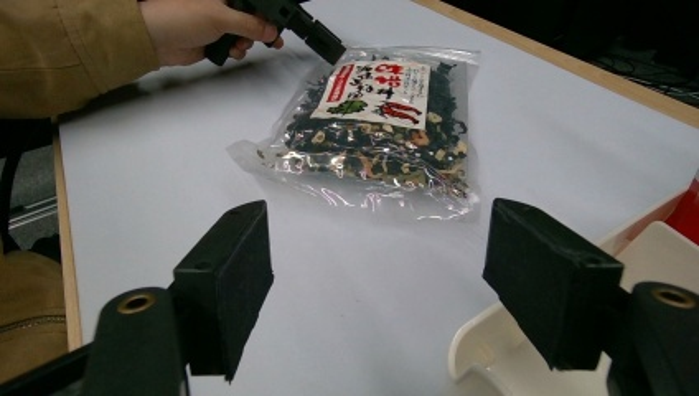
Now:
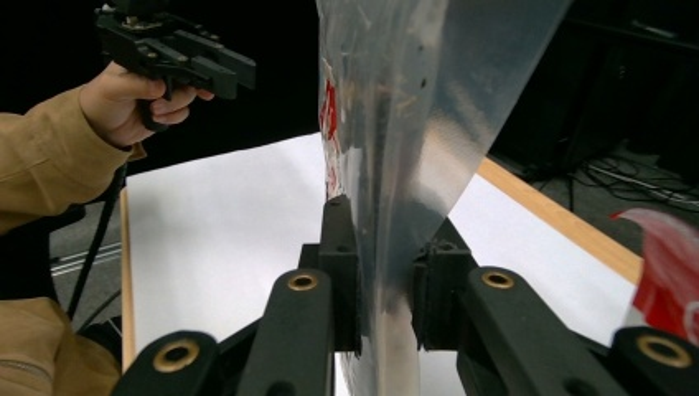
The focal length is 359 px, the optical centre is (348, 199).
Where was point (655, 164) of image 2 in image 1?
[651, 59]
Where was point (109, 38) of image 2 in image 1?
moved
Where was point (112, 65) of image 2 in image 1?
out of view
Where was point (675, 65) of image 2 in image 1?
out of view
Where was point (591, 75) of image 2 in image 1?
out of view
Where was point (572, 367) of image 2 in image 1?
on the gripper
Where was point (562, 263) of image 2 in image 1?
[599, 109]
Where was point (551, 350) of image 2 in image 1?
on the gripper
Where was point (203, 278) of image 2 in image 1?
[159, 160]
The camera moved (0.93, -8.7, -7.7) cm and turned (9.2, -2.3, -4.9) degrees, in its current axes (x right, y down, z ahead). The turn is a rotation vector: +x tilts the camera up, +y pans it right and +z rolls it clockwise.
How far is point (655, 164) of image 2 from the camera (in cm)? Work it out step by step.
Same point in image 1: (651, 59)
Lens distortion: small
Corrected for the turn = (651, 59) rotated by (-9.2, 2.3, 4.9) degrees = (671, 144)
Parallax in y = 144 - 164 = -20 px
Pixels from centre = 144 - 199 = -55 px
Depth = (focal length * move down - pixels from centre * move ahead) / parallax = (359 * (-8.7) - (-55) * (-7.7)) / (-20) = (-3123.3 - 423.5) / (-20) = -3546.8 / (-20) = 177.3 cm
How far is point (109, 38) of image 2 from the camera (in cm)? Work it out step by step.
Same point in image 1: it moved, so can't triangulate
Estimated depth ~ 30.3 cm
